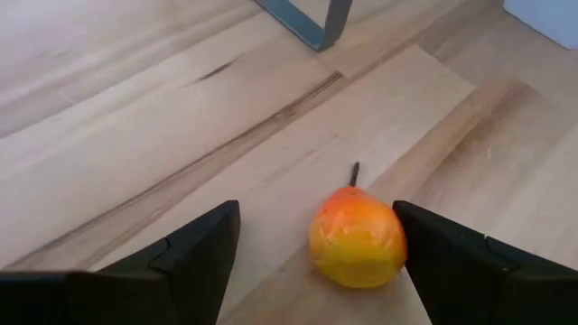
<question>Give the lateral move that would center the gripper on the small orange-red fruit. Use cm.</question>
<answer>1.0 cm right</answer>
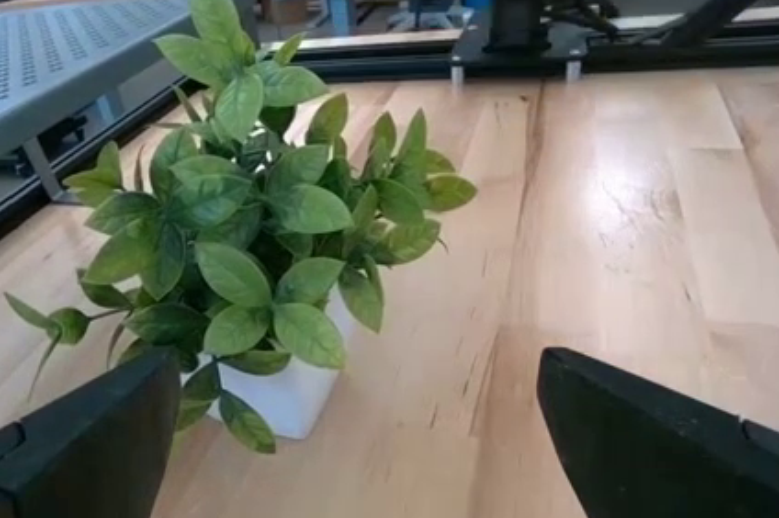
<question>Give the lateral move that would center the gripper on the plant at pixel (250, 241). Use cm.</question>
<answer>2.9 cm left</answer>
